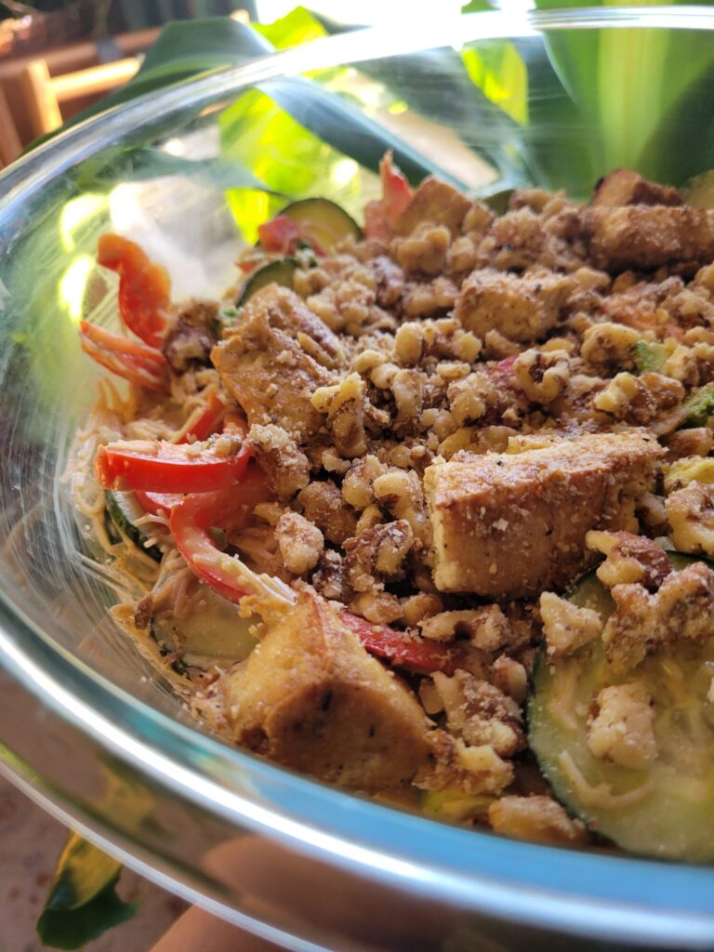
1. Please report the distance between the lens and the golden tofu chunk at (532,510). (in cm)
17.8
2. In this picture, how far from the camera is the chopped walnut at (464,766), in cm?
16.1
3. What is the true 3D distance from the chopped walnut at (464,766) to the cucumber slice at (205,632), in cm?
5.1
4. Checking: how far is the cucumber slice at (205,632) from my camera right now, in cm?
19.0
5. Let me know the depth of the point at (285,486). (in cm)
19.7
